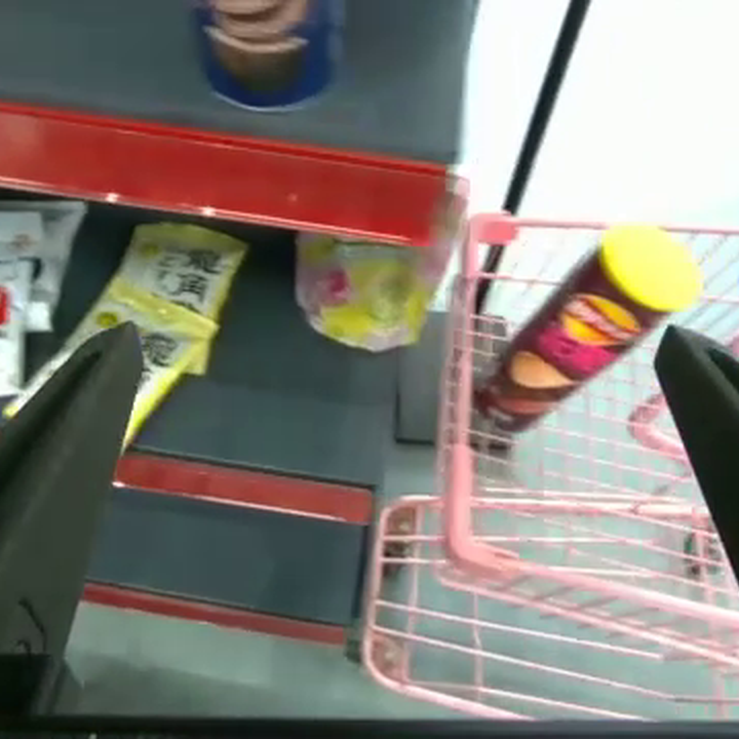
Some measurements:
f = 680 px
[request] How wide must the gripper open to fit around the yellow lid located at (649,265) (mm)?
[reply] Roughly 71 millimetres.
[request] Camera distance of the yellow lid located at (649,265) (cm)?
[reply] Estimated at 43.5 centimetres.
